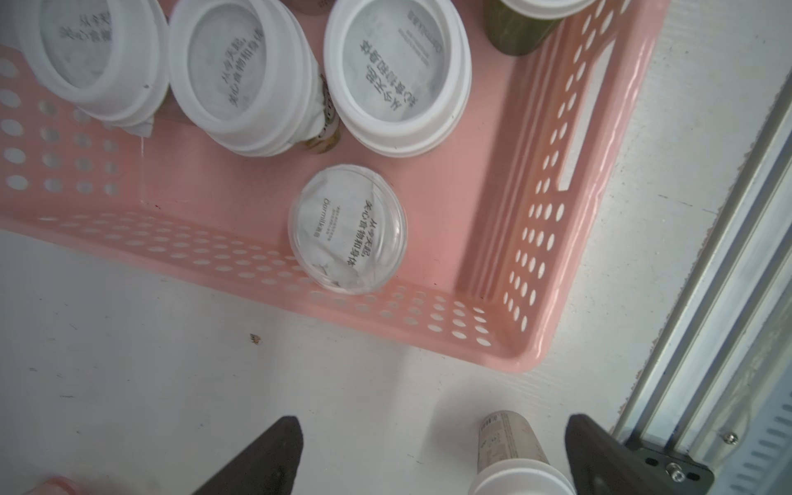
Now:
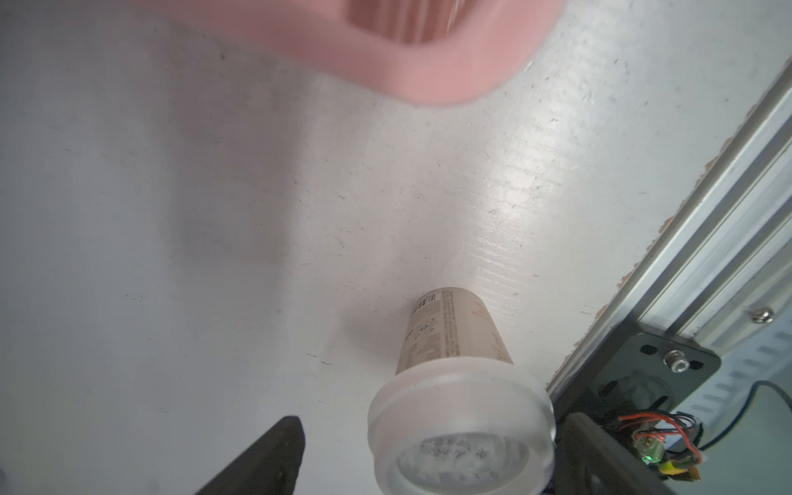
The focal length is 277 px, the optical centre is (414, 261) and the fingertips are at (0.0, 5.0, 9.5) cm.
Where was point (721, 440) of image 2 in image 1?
out of view
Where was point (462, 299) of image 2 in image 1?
[514, 420]
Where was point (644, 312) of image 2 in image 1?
[644, 431]
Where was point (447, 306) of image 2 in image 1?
[506, 425]
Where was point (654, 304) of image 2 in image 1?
[648, 426]
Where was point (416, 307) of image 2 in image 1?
[484, 423]
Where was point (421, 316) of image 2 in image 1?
[490, 431]
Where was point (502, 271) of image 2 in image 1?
[538, 401]
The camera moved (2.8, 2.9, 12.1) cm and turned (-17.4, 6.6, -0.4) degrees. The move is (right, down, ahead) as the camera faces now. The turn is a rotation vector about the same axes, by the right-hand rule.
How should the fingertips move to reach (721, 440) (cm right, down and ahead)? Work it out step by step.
Same point in image 1: out of view, so can't triangulate
Depth ≈ 20.0 cm
Right of the camera ≈ 22.3 cm
Down from the camera ≈ 12.1 cm
Offset = (right, down, depth) − fingertips = (22.3, 12.1, 20.0) − (0.0, 5.0, 9.5) = (22.3, 7.1, 10.5) cm
Between the fingers? no
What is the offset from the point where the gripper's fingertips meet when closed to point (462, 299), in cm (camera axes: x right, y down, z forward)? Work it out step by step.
Same point in image 1: (514, 420)
Lens distortion: small, but non-square pixels can throw off triangulation
Depth ≈ 13.9 cm
Right of the camera = (x − centre x) × depth / focal length = (462 − 414) × 13.9 / 277 = 2.4 cm
Down from the camera = (y − centre y) × depth / focal length = (299 − 261) × 13.9 / 277 = 1.9 cm
Offset = (right, down, depth) − fingertips = (2.4, 1.9, 13.9) − (0.0, 5.0, 9.5) = (2.4, -3.1, 4.4) cm
Between the fingers? no
